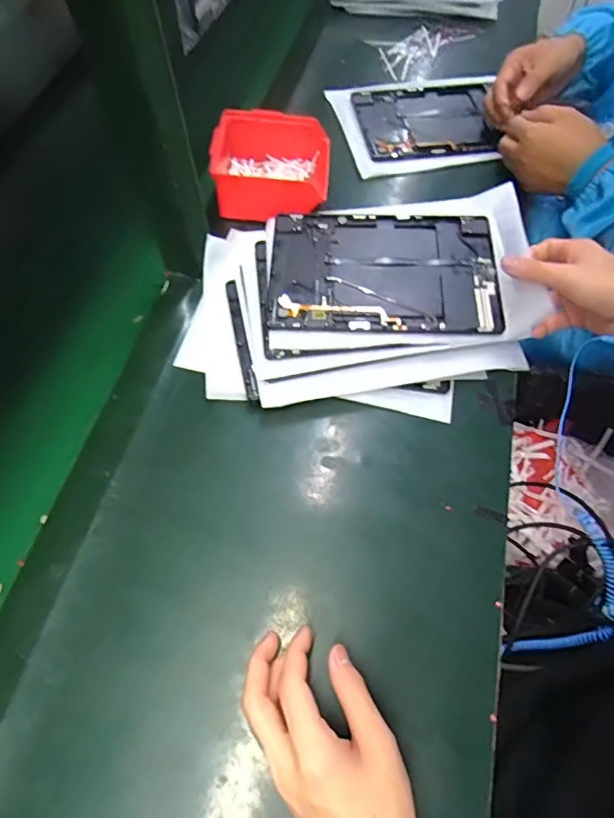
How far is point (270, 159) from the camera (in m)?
0.57
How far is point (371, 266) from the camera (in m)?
0.52
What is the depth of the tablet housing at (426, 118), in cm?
70.5
